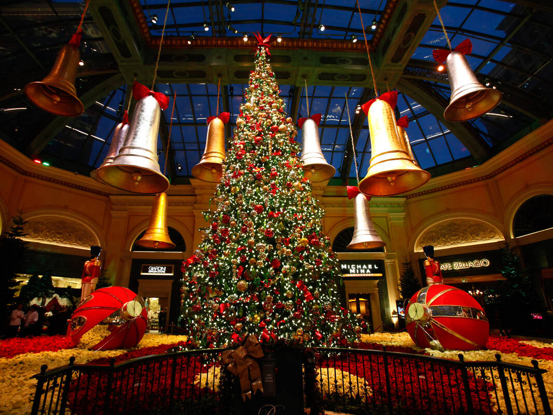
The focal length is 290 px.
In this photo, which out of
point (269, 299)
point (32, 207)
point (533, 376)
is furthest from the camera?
point (32, 207)

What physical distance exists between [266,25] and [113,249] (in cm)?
1354

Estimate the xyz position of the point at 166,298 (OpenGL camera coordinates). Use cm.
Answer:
(-586, -479, -1528)

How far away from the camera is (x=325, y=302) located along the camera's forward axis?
5114 millimetres

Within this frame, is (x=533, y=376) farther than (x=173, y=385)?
Yes

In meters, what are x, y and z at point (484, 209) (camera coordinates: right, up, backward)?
(10.39, -0.12, -15.07)

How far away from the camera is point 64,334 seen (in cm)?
1072

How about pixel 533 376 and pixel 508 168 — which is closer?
pixel 533 376

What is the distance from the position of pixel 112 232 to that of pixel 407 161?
649 inches

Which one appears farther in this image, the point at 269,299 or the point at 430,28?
the point at 430,28

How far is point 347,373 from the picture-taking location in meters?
6.26

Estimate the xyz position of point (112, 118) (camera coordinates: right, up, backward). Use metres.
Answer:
(-9.15, 4.95, -16.00)

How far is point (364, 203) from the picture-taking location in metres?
6.42

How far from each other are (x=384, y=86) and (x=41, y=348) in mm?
13168

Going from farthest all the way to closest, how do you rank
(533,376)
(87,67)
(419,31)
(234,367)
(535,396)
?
(87,67), (419,31), (533,376), (535,396), (234,367)

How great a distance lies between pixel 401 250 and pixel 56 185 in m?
19.1

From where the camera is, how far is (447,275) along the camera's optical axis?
605 inches

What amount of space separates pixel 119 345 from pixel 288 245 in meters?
5.97

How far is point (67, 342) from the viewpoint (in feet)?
26.5

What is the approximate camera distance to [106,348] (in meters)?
7.30

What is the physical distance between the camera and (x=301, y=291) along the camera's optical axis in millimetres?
4530

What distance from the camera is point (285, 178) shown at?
17.4 ft

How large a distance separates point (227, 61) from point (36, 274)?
13.1m
